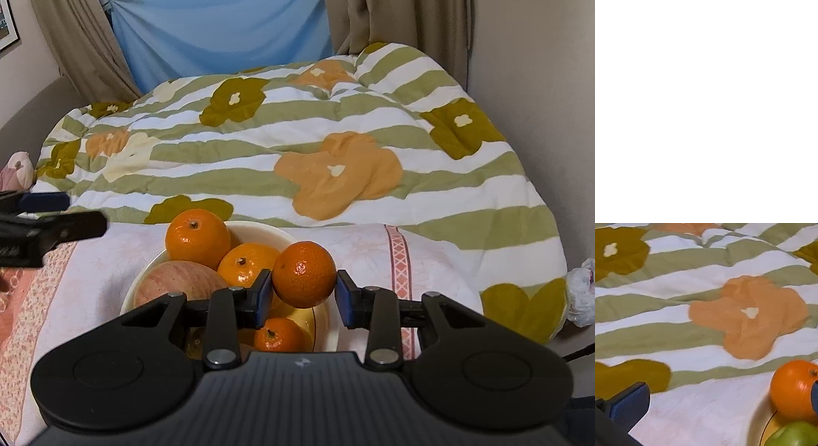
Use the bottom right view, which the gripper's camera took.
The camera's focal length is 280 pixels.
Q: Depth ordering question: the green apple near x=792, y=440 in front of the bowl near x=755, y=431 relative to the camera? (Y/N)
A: Y.
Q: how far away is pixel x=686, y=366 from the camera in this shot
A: 538 mm.
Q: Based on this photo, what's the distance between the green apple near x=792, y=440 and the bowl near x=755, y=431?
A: 42 mm.
